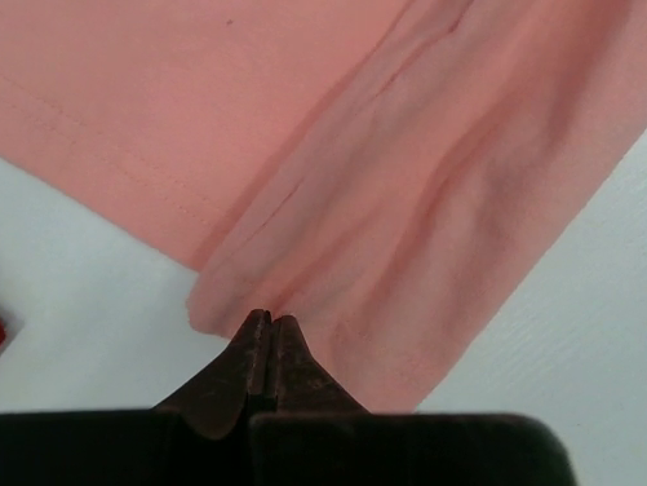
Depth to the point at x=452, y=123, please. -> 15.8 centimetres.
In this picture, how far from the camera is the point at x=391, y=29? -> 15.1 centimetres.
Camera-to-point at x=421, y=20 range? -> 14.9 centimetres.
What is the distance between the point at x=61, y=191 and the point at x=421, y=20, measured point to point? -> 12.6 centimetres.
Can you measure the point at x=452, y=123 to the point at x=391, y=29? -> 3.3 centimetres.
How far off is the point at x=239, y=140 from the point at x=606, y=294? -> 13.1 centimetres.
